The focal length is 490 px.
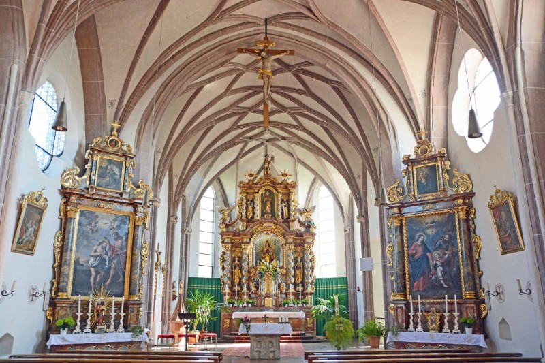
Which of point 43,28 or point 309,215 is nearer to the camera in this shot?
point 43,28

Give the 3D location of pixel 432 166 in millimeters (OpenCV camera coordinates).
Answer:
(4875, -457, 15055)

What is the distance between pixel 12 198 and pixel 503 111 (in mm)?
11168

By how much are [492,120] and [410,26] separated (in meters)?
3.80

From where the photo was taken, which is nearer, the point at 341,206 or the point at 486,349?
the point at 486,349

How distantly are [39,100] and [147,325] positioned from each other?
8484 mm

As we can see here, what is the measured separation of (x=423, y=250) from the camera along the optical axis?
1483 cm

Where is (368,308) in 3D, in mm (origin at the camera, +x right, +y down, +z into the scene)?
(4345, 5711, 22234)

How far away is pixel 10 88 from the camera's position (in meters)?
10.5

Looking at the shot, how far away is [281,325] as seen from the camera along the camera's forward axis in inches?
549

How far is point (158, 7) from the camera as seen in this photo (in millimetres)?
14461

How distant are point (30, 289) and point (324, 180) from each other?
1843cm

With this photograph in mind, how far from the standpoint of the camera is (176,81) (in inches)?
655

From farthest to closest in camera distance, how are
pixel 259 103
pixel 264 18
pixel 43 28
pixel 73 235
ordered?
1. pixel 259 103
2. pixel 264 18
3. pixel 73 235
4. pixel 43 28

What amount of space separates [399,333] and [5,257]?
10419 millimetres

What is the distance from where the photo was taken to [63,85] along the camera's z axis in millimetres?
14266

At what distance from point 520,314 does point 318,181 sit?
19.0 meters

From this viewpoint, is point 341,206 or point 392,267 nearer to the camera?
point 392,267

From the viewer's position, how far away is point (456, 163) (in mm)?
15023

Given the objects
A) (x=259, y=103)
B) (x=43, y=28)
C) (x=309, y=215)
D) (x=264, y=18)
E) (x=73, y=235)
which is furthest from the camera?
(x=309, y=215)

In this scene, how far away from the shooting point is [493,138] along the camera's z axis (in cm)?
1248

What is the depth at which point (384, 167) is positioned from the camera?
1664cm

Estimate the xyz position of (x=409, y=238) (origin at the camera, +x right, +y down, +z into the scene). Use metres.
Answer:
(4.21, 1.76, 15.14)
